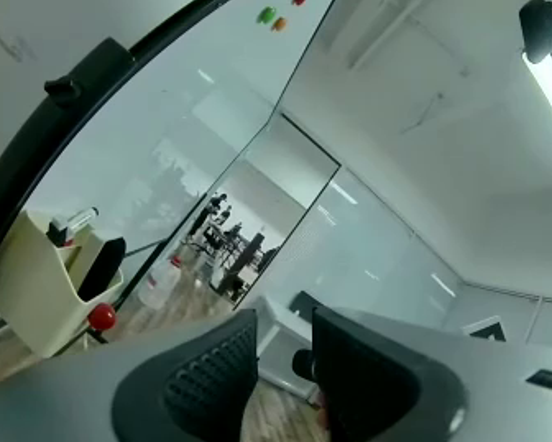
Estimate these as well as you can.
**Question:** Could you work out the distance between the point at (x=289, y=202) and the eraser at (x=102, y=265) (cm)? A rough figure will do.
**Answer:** About 303cm.

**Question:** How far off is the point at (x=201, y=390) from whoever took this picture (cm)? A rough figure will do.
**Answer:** About 8cm.

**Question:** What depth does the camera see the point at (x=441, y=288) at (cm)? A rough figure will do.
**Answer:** About 268cm.

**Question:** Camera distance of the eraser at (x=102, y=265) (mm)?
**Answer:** About 241mm.

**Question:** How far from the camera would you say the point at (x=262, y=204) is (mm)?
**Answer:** About 3225mm.

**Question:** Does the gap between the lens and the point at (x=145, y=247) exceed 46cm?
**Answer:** Yes.

